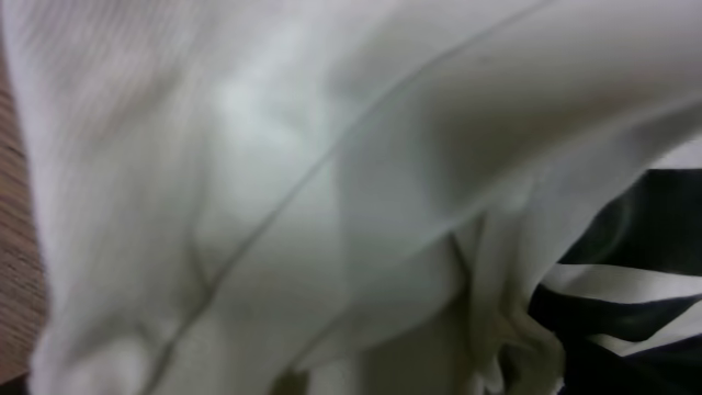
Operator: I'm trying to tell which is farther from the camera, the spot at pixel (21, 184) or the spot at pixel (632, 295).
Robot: spot at pixel (632, 295)
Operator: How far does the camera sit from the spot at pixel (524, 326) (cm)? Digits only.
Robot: 9.1
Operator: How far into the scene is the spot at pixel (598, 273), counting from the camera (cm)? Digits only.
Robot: 11.2
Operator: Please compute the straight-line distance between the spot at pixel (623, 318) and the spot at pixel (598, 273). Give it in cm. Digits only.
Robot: 1.7
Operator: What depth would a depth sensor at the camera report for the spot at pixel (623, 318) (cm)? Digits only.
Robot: 11.3
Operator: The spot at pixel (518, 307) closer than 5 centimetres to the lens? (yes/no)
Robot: no
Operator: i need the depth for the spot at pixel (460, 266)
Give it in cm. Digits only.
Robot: 9.4
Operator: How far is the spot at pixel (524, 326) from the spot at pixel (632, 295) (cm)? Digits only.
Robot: 5.0
